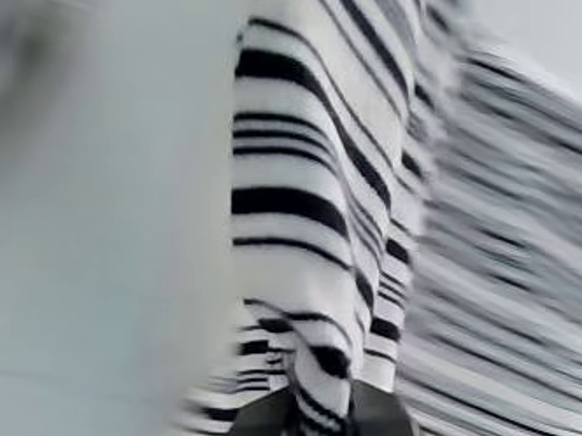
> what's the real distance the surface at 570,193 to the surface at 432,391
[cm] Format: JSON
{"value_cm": 13.8}
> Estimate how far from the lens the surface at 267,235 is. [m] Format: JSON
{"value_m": 0.080}
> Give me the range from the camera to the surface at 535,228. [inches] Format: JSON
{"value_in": 10.2}
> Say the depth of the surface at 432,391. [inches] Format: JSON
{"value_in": 8.1}
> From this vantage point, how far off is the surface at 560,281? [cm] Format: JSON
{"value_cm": 25.2}
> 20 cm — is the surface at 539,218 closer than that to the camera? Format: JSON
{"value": false}
